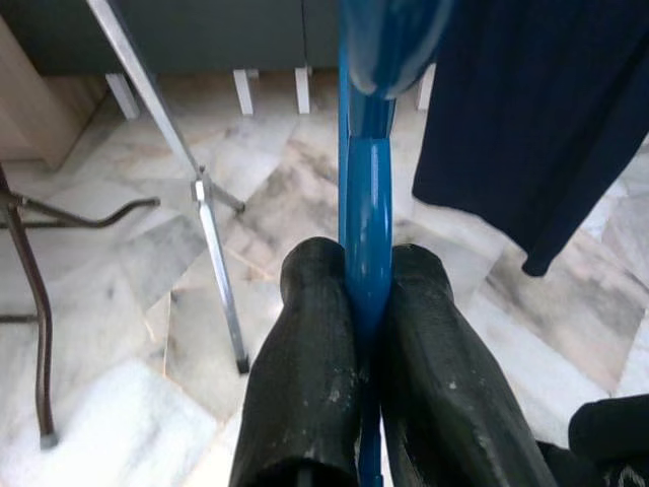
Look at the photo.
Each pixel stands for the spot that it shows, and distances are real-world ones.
Q: Measure the straight-line distance from the spot at pixel column 626, row 32 to the spot at pixel column 197, row 176.
A: 635 mm
Q: Measure the straight-line distance from the spot at pixel column 293, row 254 to the spot at pixel column 422, row 215.
A: 1007 mm
Q: Measure the straight-line distance from the spot at pixel column 380, row 190 to the spot at pixel column 613, row 106.
A: 630 mm
